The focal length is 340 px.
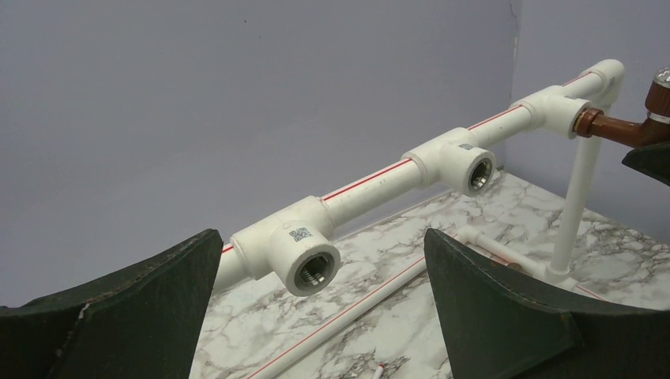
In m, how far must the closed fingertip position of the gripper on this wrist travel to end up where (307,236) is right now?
0.061

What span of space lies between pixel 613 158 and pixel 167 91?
34.69 inches

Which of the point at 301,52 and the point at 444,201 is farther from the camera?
the point at 444,201

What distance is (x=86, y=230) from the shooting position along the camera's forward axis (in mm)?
570

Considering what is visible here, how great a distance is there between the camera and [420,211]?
2.821 feet

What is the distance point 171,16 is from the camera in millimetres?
490

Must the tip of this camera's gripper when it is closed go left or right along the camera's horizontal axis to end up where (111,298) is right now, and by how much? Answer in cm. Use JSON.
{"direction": "left", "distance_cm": 4.4}

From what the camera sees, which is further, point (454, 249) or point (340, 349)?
point (340, 349)

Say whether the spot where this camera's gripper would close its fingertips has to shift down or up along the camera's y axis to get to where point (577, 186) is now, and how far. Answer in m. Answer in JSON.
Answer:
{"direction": "up", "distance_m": 0.028}

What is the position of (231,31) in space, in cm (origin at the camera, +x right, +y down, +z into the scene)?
(-16.7, -25.3, 53.3)

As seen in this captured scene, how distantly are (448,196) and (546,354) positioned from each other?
865 mm

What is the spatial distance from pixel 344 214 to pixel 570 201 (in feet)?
1.395

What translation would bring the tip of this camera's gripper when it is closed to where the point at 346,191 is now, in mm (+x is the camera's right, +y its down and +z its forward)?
(13, -20, 100)

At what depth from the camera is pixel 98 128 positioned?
0.510m

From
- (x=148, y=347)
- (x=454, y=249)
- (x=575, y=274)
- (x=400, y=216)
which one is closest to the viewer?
(x=148, y=347)

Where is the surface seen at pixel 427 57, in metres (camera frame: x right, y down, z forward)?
(0.189, -0.288, 0.719)

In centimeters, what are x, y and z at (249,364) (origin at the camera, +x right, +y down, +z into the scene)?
(-15.0, 28.9, 57.3)

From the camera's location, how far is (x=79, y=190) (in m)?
0.537

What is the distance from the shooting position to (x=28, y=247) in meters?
0.543

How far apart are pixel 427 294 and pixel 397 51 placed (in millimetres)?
477

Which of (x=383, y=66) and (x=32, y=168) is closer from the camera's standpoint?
(x=32, y=168)

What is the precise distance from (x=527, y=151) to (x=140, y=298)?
1003 millimetres

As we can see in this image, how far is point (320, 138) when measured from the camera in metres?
0.687

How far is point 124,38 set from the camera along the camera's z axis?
476mm

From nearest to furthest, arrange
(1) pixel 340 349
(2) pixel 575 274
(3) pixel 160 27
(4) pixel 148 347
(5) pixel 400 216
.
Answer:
(4) pixel 148 347, (3) pixel 160 27, (1) pixel 340 349, (2) pixel 575 274, (5) pixel 400 216

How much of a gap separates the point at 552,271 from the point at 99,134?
76.8 cm

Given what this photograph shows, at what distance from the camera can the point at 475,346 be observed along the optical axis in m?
0.098
